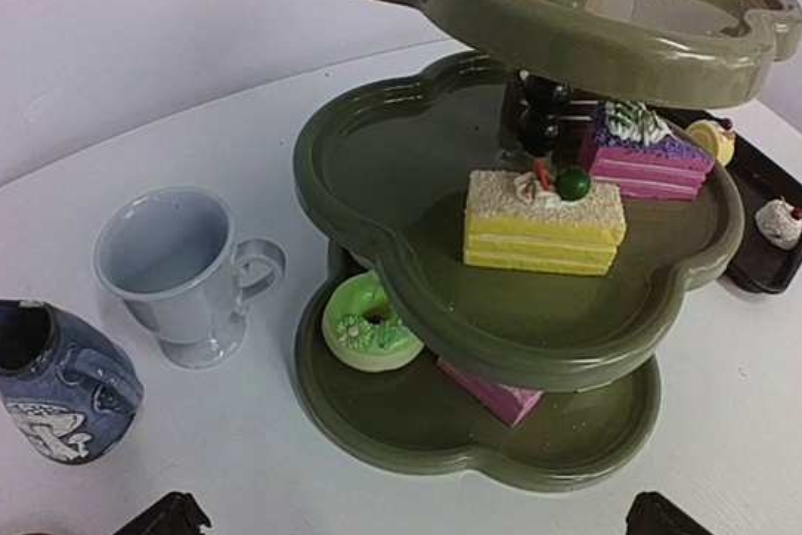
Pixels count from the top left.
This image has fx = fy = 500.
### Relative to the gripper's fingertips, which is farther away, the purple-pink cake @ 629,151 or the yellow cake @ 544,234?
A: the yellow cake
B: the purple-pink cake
B

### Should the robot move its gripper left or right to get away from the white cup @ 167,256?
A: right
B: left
A

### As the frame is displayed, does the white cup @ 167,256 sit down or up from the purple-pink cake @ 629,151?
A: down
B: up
A

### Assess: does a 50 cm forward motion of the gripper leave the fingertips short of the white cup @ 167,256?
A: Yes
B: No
B

